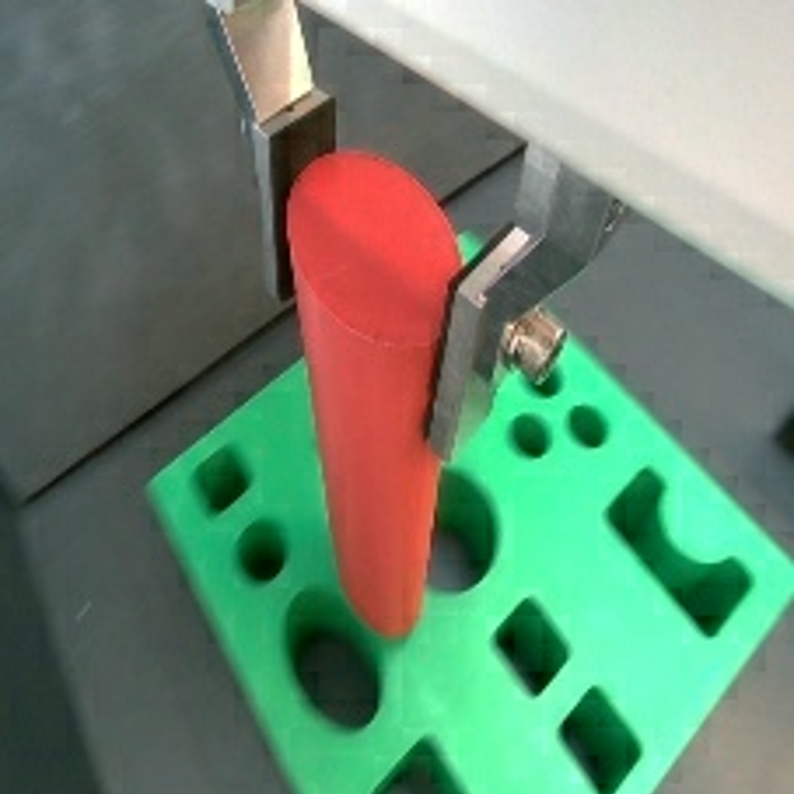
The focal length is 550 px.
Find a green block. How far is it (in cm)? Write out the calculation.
Location: (540, 704)
Endpoints: (280, 766), (649, 418)
Size in the image = sqrt((649 - 280)^2 + (766 - 418)^2) = 507 px
True size ≈ 22.8 cm
Depth = focal length * true size / size in the image = 550 * 22.8 / 507 = 24.7 cm
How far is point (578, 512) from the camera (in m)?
0.270
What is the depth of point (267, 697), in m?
0.241
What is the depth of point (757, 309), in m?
0.379
